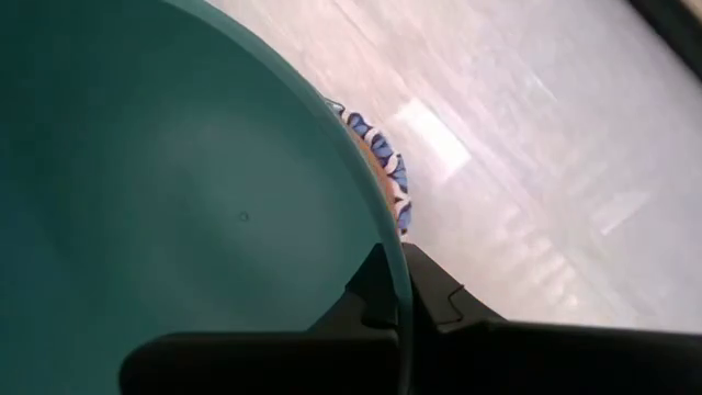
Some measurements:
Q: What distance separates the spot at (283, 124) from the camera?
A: 4.3 inches
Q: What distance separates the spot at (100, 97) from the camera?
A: 4.6 inches
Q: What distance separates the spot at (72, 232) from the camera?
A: 5.3 inches
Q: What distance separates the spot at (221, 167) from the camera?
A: 4.9 inches
